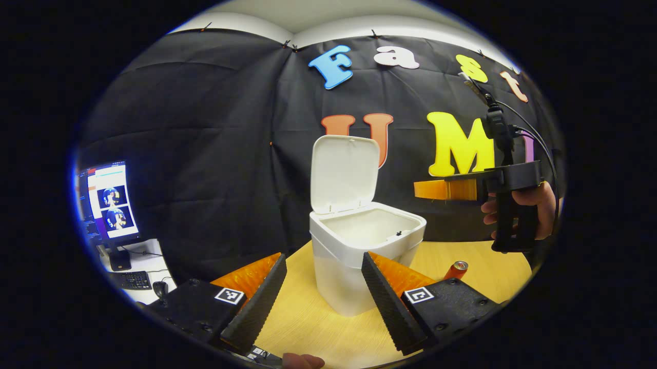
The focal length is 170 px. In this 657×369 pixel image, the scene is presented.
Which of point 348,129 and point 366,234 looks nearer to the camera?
point 366,234

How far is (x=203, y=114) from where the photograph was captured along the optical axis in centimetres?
47.8

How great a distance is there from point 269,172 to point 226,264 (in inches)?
23.30

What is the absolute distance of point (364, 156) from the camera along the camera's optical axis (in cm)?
37.5

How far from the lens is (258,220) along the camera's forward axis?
0.76 metres

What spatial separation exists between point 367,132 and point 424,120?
249mm

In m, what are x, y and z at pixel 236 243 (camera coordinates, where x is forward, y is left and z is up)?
(0.687, 0.453, -0.309)

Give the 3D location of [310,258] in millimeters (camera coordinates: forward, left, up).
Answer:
(571, 63, -297)

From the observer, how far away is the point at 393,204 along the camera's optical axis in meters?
0.62

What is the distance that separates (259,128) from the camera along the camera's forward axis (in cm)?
69.4

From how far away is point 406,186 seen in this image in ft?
1.94

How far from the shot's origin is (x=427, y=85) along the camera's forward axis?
47.2cm

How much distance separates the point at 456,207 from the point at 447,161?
0.22m

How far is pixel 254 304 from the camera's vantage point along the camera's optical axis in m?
0.06

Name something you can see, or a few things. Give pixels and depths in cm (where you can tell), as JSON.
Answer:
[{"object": "white garbage bin", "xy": [359, 256], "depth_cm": 20.8}, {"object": "tabletop", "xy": [308, 318]}, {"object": "red pop can", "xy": [455, 269]}]

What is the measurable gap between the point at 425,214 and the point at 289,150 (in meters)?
0.68

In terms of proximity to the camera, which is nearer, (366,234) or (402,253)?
(402,253)
